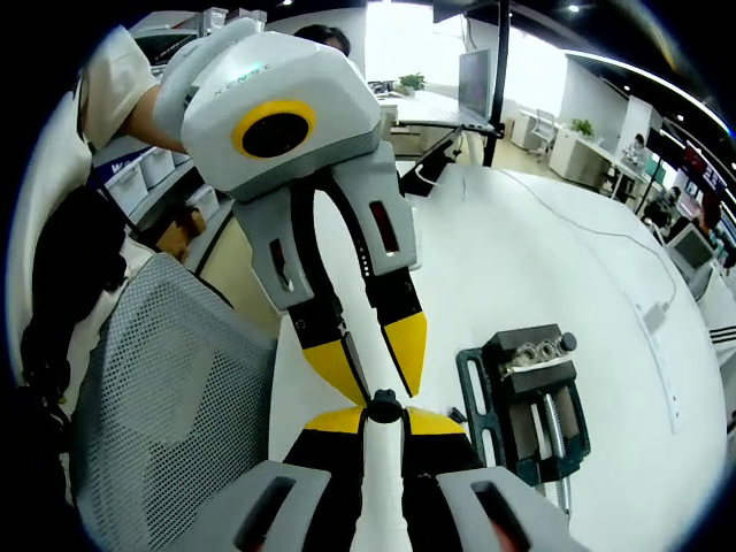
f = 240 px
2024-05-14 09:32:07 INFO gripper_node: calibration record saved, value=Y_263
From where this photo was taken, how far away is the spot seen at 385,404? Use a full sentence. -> The camera sees the spot seen at 385,404 at a depth of 116 millimetres.
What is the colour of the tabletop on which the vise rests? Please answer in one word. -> White
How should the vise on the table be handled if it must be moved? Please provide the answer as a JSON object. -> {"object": "vise", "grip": "hold it firmly by its solid body", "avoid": "lifting it by the threaded screw", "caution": "secure any loose parts resting on it before moving it"}
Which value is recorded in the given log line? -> The recorded value is Y_263.
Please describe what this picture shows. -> The picture shows a wide-angle view of an office in which two grippers with yellow-tipped fingers meet around a small dark object above a white table that also holds a dark vise.
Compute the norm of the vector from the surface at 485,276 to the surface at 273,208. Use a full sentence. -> distance from the surface at 485,276 to the surface at 273,208 is roughly 276 millimetres
